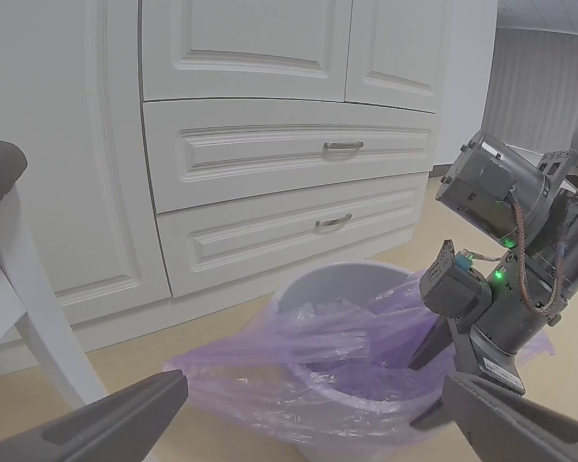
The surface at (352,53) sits 21 inches from the camera.
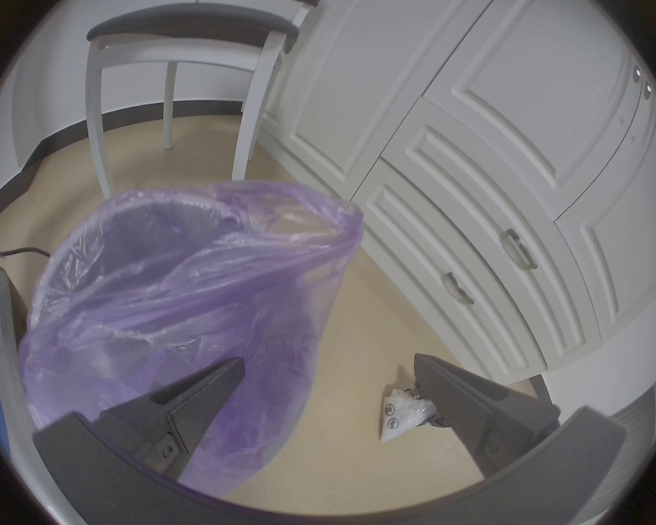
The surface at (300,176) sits 26 inches from the camera.
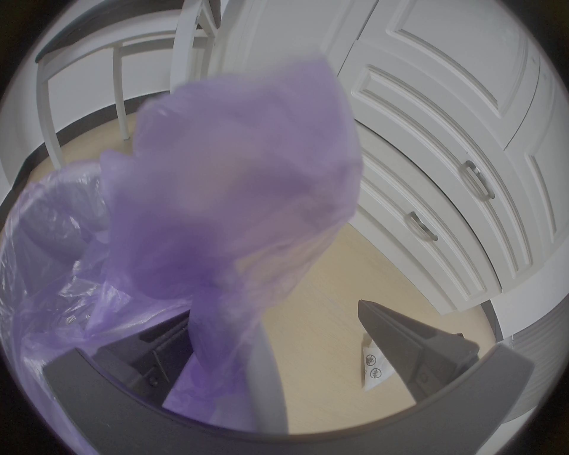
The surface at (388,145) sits 11 inches from the camera.
